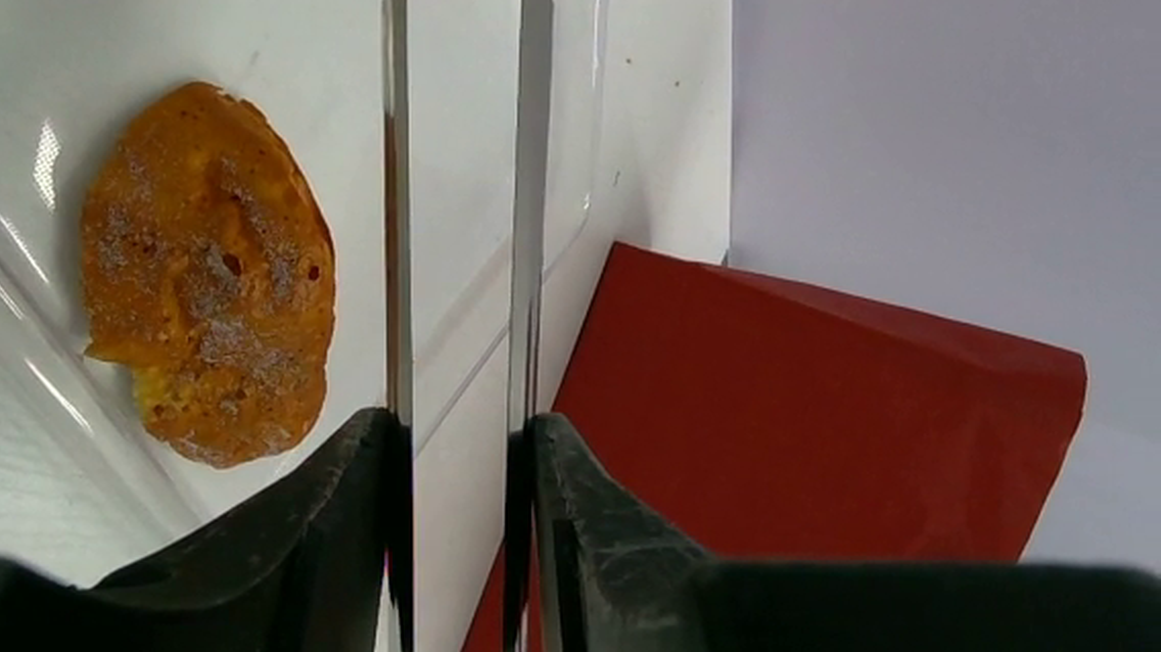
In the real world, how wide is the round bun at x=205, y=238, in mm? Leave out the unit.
51

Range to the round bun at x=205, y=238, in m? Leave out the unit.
0.163

